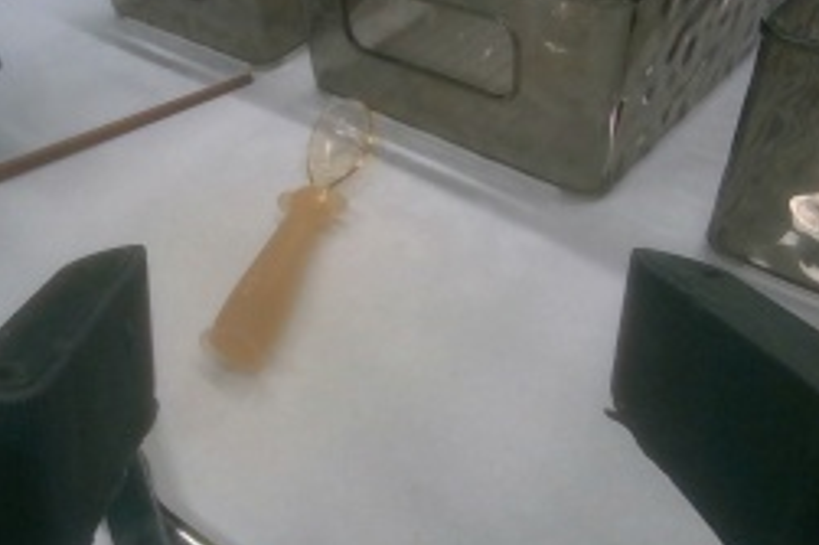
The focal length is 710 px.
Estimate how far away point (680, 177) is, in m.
0.256
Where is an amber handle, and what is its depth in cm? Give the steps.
Pixel: (256, 314)
Edges: (253, 264), (299, 289)
Apparent span = sqrt((299 - 253)**2 + (289 - 264)**2) = 52 px
True span ~ 1.8 cm
Distance = focal length * true span / apparent span = 710 * 1.8 / 52 = 24.6 cm
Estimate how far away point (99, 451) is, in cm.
7.9
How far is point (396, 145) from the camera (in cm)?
29.8
